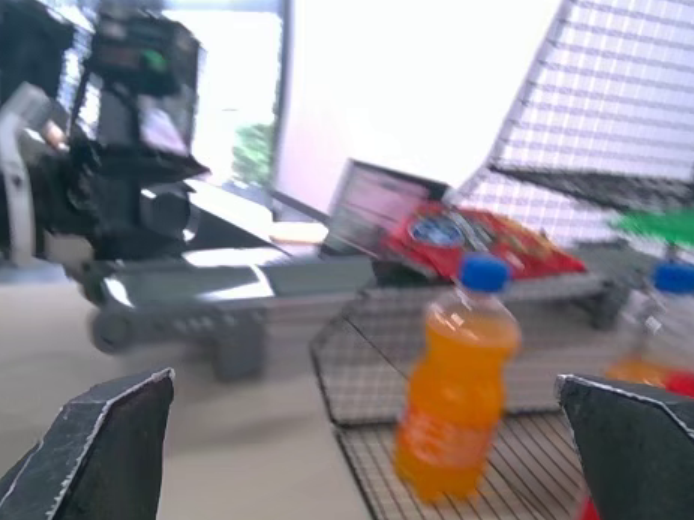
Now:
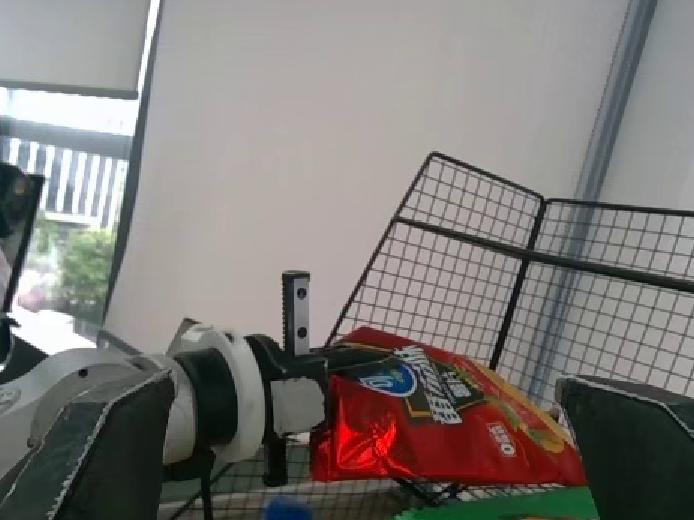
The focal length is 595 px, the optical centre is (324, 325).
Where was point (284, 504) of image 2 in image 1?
[479, 259]
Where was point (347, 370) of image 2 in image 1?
moved
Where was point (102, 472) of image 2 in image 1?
on the gripper
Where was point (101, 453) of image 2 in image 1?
on the gripper
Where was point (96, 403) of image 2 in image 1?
on the gripper
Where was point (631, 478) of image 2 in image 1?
on the gripper
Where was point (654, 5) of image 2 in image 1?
out of view
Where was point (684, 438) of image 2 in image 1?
on the gripper
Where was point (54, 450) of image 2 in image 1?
on the gripper
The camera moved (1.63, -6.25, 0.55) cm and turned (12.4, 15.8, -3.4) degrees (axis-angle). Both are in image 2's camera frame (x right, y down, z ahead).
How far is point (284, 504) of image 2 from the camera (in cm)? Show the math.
In image 1: (479, 259)
Lens distortion: small
With the camera's turn undone = (479, 259) rotated by (-12.4, -15.8, 3.4) degrees = (311, 393)
Disparity in y = 393 - 504 = -111 px
Pixels from centre = 393 - 325 = 68 px
Depth = (focal length * move down - pixels from centre * move ahead) / disparity = (595 * (-6.25) - 68 * 0.55) / (-111) = (-3718.75 - 37.4) / (-111) = -3756.15 / (-111) = 33.8 cm
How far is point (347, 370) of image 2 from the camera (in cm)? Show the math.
In image 1: it moved, so can't triangulate
Depth by eye: about 32.5 cm
